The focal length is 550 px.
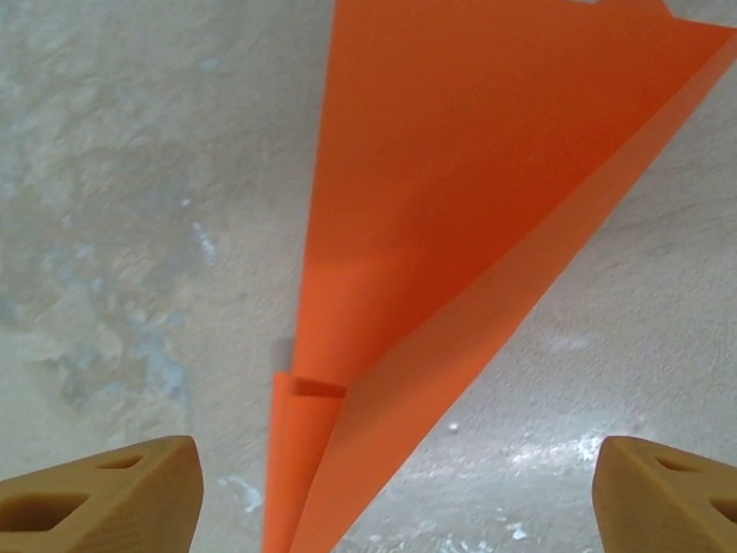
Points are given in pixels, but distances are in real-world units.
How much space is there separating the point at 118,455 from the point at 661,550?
0.262 feet

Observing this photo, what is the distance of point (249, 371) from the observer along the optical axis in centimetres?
16.0

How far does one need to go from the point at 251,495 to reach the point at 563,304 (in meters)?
0.110

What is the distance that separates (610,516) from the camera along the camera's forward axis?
0.285 ft

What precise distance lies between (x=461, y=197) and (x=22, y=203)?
4.98 inches

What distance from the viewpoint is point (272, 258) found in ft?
0.491

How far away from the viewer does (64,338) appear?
17.0 centimetres

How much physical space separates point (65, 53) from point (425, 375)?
5.09 inches

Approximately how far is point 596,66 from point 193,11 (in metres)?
0.100

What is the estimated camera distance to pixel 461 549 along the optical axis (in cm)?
16.0

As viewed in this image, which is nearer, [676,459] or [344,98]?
[676,459]

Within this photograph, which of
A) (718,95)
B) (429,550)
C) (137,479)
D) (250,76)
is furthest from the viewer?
(429,550)

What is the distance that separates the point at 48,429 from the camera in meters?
0.179

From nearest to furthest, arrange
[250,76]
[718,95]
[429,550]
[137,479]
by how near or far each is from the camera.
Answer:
[137,479]
[718,95]
[250,76]
[429,550]

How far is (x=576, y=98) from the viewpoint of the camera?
12.5 cm

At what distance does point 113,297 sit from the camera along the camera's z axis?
163 millimetres

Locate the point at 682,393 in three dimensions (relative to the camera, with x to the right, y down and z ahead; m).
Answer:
(0.081, 0.030, 0.136)

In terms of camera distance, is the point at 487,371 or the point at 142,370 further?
the point at 142,370

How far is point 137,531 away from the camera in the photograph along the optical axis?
7.7cm

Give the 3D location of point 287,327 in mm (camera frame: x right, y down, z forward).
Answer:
(-22, 14, 154)

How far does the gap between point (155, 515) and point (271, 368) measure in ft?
0.253

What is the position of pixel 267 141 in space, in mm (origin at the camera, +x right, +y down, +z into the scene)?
(-26, -35, 142)

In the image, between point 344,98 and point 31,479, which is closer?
point 31,479
